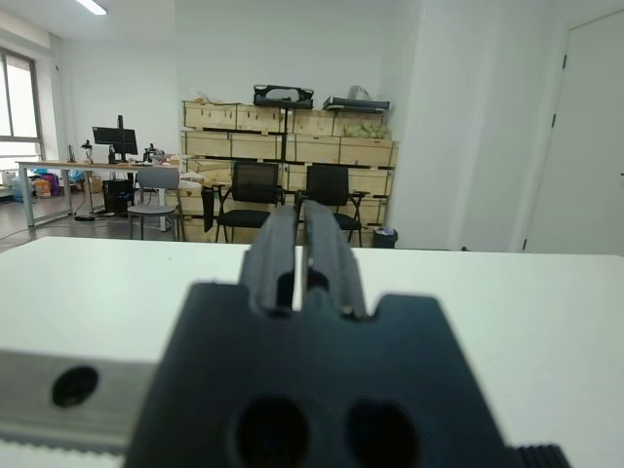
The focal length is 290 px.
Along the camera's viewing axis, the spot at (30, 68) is 4.02 metres out.
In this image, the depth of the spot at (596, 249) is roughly 1.87 metres.
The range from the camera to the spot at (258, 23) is 2.88 metres.
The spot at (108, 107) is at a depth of 3.86 metres.
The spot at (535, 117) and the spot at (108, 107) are 4.82 metres apart.
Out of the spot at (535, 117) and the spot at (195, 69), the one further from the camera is the spot at (195, 69).
